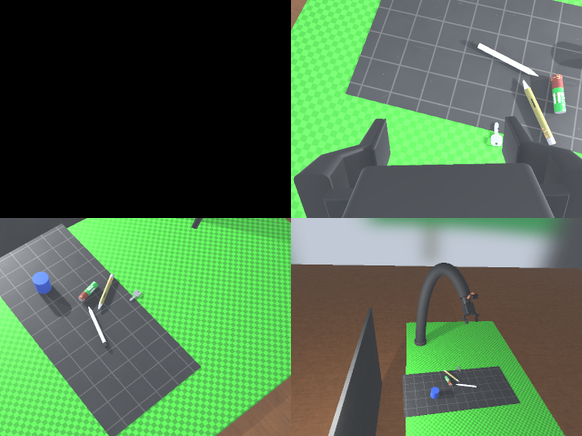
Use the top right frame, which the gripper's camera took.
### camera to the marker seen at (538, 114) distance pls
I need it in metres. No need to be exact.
0.43

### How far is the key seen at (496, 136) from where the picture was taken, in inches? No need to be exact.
17

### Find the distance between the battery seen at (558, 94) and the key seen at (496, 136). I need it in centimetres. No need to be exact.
13

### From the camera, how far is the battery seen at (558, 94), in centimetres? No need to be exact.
43

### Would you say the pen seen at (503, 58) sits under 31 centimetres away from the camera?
no

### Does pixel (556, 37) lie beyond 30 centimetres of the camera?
yes

